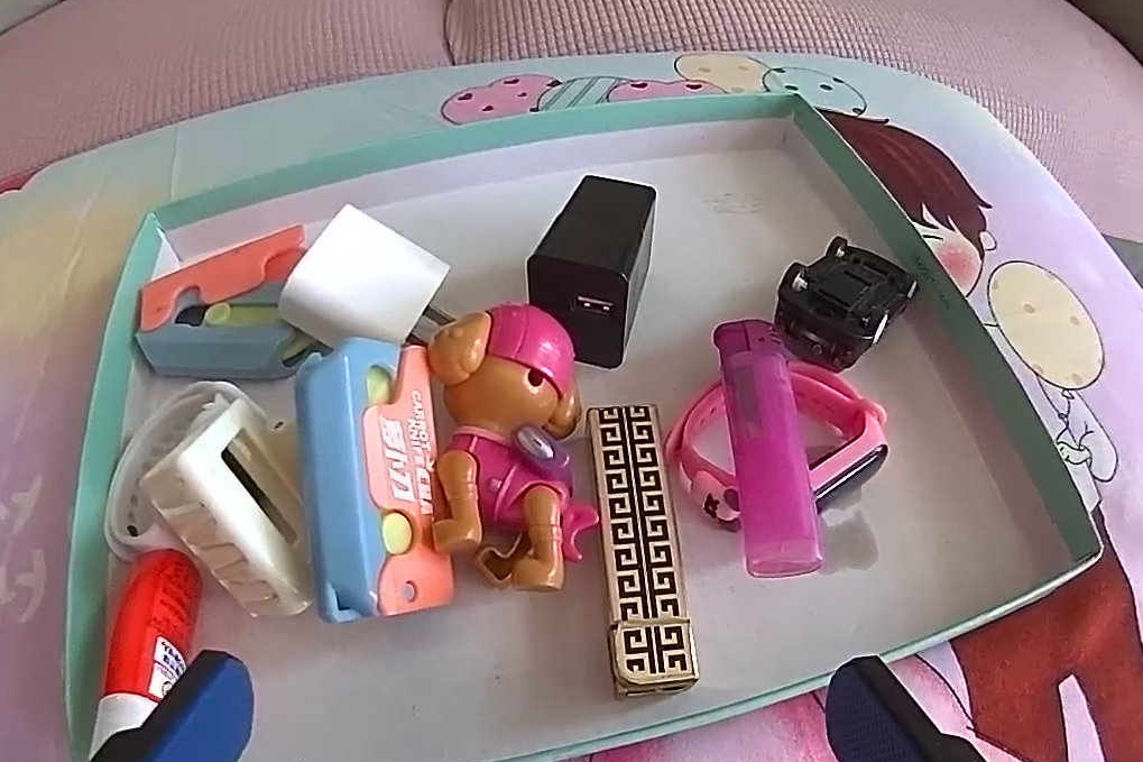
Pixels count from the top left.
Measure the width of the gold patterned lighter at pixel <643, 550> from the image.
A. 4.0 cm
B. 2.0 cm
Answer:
B.
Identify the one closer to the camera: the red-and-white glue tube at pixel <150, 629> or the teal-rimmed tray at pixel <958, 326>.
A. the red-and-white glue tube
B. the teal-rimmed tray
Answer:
A.
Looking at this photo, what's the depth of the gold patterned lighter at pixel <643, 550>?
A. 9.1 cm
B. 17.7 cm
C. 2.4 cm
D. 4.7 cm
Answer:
B.
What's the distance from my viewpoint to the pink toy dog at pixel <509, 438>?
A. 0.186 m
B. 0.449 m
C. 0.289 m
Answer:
A.
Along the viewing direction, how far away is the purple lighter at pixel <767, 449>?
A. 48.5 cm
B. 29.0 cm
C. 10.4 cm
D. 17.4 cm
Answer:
D.
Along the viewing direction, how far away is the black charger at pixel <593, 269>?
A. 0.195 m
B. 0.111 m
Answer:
A.
